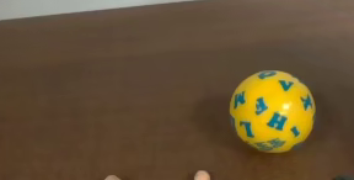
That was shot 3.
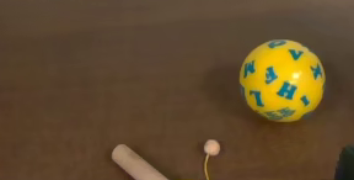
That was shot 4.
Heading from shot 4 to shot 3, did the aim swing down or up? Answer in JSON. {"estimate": "up"}
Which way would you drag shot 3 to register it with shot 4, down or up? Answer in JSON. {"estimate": "up"}
